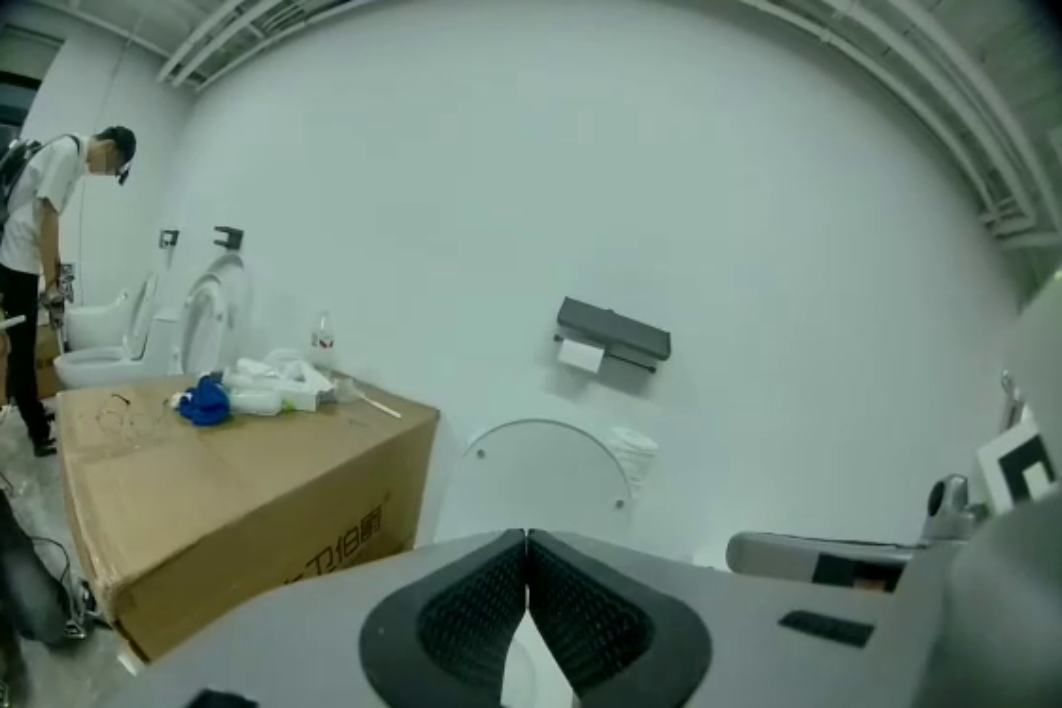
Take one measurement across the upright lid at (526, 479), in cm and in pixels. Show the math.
Real size: about 33.0 cm
Endpoints: (451, 481), (625, 477)
Apparent size = sqrt((625 - 451)^2 + (481 - 477)^2) = 174 px
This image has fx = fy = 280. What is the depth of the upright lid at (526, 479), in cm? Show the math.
Distance = focal length * real size / apparent size = 280 * 33.0 / 174 = 53.1 cm
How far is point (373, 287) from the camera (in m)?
0.83
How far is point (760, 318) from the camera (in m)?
0.64
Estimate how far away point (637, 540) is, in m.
0.81
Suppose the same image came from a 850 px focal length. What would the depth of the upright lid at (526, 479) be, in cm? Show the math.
Distance = focal length * real size / apparent size = 850 * 33.0 / 174 = 161.2 cm
